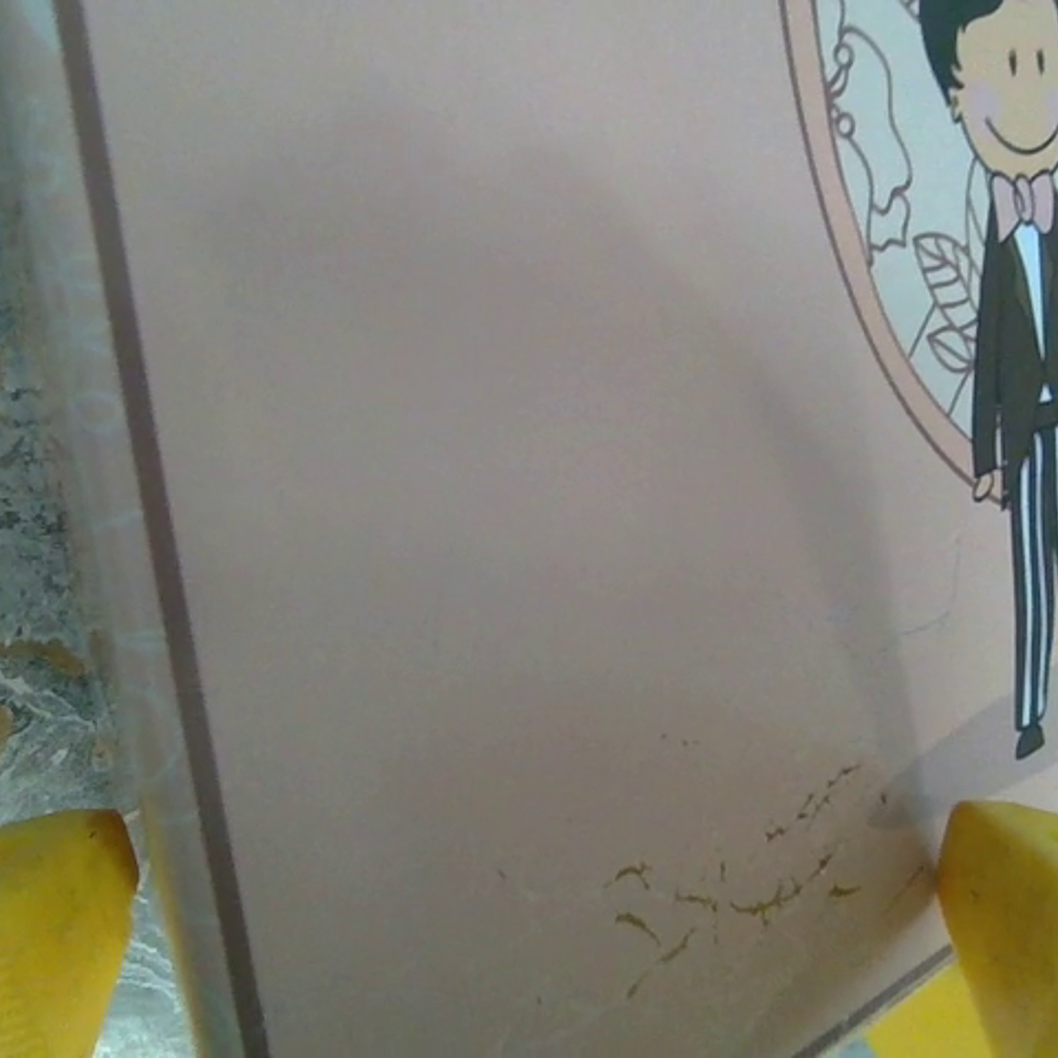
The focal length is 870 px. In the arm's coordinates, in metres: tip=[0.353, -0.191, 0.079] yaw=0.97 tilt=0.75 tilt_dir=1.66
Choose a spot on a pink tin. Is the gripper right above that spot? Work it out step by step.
Pink tin: at (532, 441)
Spot straight below the gripper: (522, 849)
Error right in the picture: about -0.012 m
Error up in the picture: about 0.043 m
Picture right, in the arm's axes = (cos(yaw), sin(yaw)) = (cos(0.97), sin(0.97)) = (0.565, 0.825)
Picture up, in the arm's axes = (-sin(yaw), cos(yaw)) = (-0.825, 0.565)
Move = error right * picture right + error up * picture up = -0.012 * (0.565, 0.825) + 0.043 * (-0.825, 0.565) = (-0.042, 0.014) m
New position = tip + move = (0.353, -0.191) + (-0.042, 0.014) = (0.311, -0.177) m
Length of the move = sqrt((-0.042)^2 + 0.014^2) = 0.044 m
Lined up (within 0.02 m)? 0.044 >= 0.02, so no
